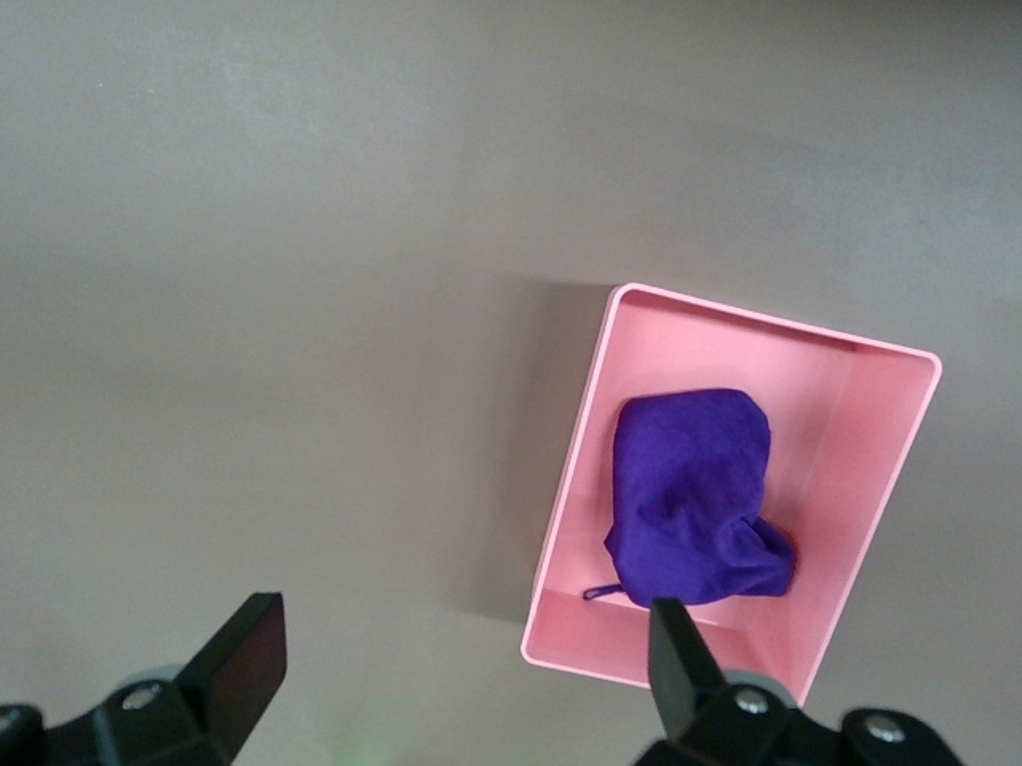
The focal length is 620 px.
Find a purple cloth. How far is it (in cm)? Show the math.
Position in the image: (690, 538)
Endpoints: (682, 392), (706, 602)
Span in pixels = √((706 - 682)² + (602 - 392)²) = 211 px
Real span ≈ 19.9 cm
Depth = focal length × real span / span in pixels = 620 × 19.9 / 211 = 58.5 cm
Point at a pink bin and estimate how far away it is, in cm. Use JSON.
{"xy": [842, 398], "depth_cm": 54.6}
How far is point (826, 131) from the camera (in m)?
0.493
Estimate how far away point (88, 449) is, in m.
0.589
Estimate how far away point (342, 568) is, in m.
0.611
